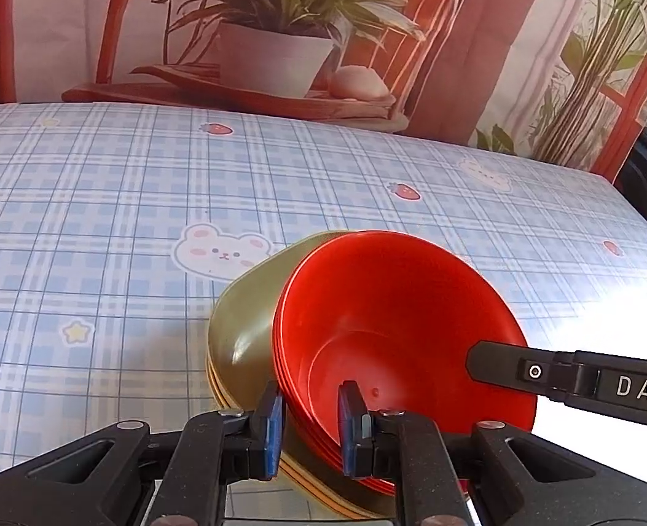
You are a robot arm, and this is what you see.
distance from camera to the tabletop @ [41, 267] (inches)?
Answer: 9.6 inches or so.
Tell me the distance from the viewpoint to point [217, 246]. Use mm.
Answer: Its depth is about 298 millimetres.
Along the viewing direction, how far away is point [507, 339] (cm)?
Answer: About 19.5 centimetres from the camera.
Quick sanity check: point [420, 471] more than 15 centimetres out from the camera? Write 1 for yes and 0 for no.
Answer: 0
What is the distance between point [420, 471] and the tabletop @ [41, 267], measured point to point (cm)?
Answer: It's about 25.7 centimetres.
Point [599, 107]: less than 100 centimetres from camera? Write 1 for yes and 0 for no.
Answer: 1
